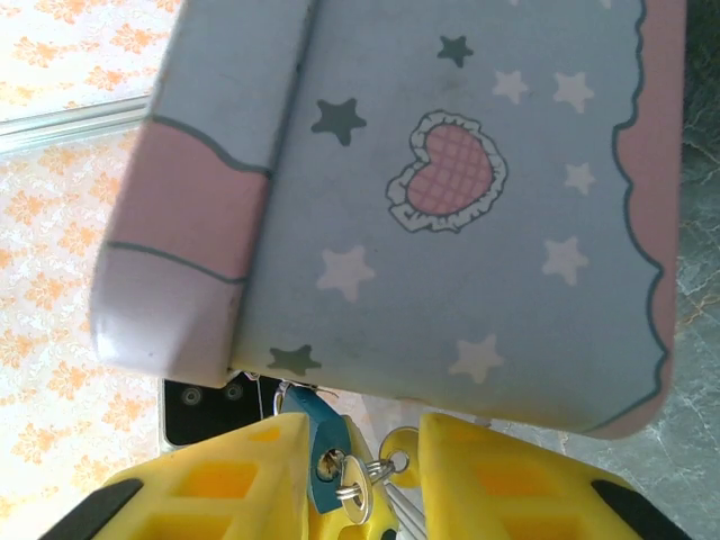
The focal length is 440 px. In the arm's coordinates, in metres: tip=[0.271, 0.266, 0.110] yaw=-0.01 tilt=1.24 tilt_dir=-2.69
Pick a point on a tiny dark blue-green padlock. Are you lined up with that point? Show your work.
Tiny dark blue-green padlock: pixel (320, 441)
Going straight down, the gripper lands at: (702, 299)
Error right in the image: about -0.008 m
Error up in the image: about -0.019 m
Image right, in the arm's axes = (cos(yaw), sin(yaw)) = (cos(-0.01), sin(-0.01)) = (1.000, -0.010)
Image up, in the arm's axes = (-sin(yaw), cos(yaw)) = (0.010, 1.000)
Move = error right * image right + error up * image up = -0.008 * (1.000, -0.010) + (-0.019) * (0.010, 1.000) = (-0.008, -0.019) m
Target = tip + move = (0.271, 0.266) + (-0.008, -0.019) = (0.263, 0.247) m
Length of the move = sqrt((-0.008)^2 + (-0.019)^2) = 0.021 m
Lined up (within 0.02 m)? 0.021 >= 0.02, so no
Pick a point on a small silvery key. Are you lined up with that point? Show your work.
Small silvery key: pixel (356, 504)
Going straight down, the gripper lands at: (702, 299)
Error right in the image: about 0.006 m (measured in the arm's xy plane; from this camera angle, the point appears left of the landing spot)
Error up in the image: about -0.034 m
Image right, in the arm's axes = (cos(yaw), sin(yaw)) = (cos(-0.01), sin(-0.01)) = (1.000, -0.010)
Image up, in the arm's axes = (-sin(yaw), cos(yaw)) = (0.010, 1.000)
Move = error right * image right + error up * image up = 0.006 * (1.000, -0.010) + (-0.034) * (0.010, 1.000) = (0.006, -0.034) m
Target = tip + move = (0.271, 0.266) + (0.006, -0.034) = (0.277, 0.232) m
Length of the move = sqrt(0.006^2 + (-0.034)^2) = 0.035 m
Lined up (within 0.02 m)? 0.035 >= 0.02, so no
